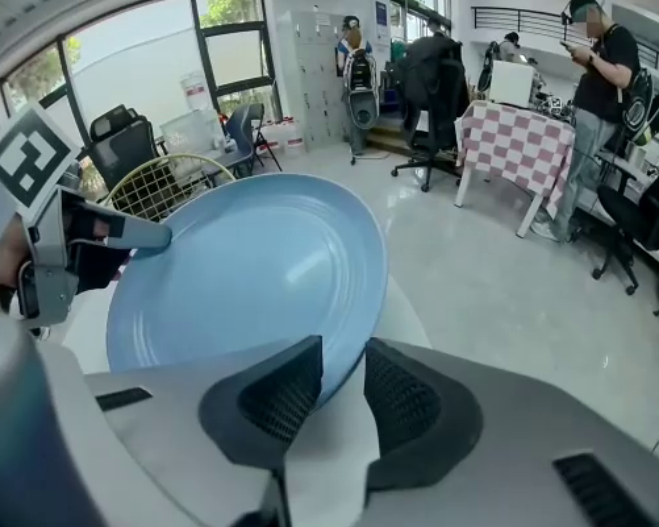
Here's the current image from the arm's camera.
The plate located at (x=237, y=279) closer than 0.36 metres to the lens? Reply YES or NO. YES
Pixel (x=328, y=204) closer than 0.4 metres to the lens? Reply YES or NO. YES
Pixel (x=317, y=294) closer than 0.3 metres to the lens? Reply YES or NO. YES
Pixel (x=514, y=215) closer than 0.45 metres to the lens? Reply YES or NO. NO
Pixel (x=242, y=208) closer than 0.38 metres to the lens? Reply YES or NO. YES
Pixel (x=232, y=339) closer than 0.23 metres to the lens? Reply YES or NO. YES
